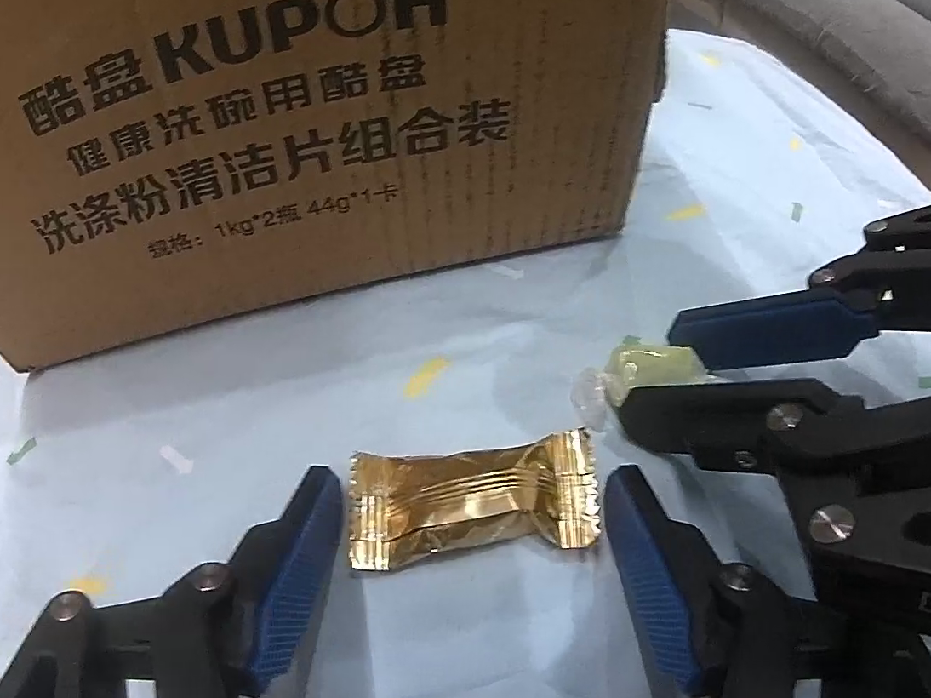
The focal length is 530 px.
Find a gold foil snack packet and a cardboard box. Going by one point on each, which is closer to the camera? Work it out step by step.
Gold foil snack packet: at (424, 506), depth ≈ 11.6 cm
Cardboard box: at (277, 34), depth ≈ 9.2 cm
Comparison: 9.2 < 11.6
Answer: cardboard box
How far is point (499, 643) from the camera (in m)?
0.10
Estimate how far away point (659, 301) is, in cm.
16.0
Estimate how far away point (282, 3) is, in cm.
8.7
